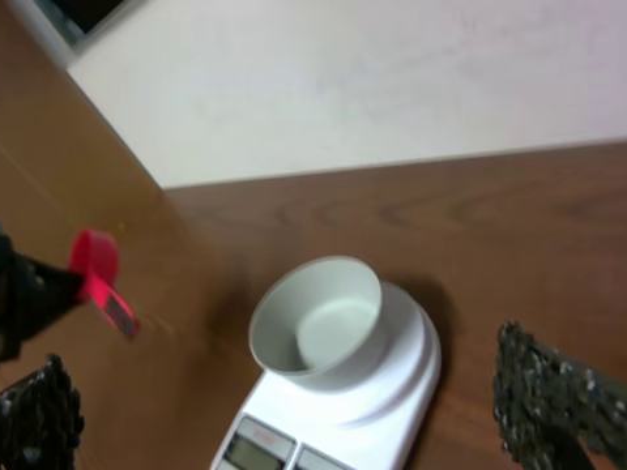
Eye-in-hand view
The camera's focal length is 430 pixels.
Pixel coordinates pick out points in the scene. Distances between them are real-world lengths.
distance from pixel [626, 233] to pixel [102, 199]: 980mm.
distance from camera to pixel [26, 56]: 844mm.
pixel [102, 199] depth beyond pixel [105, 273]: 633mm.
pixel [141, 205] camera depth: 1041mm.
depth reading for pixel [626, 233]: 379mm.
